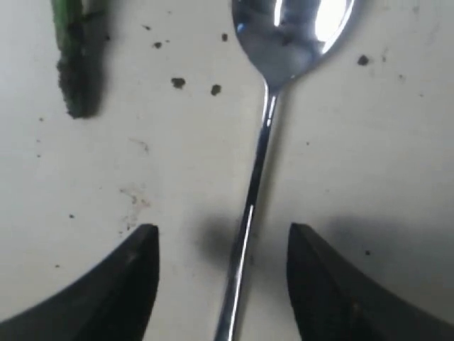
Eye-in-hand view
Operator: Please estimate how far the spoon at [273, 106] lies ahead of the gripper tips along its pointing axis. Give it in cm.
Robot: 2.1 centimeters
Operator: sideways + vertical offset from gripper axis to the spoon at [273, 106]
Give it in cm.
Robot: 1.8 centimeters right, 4.5 centimeters up
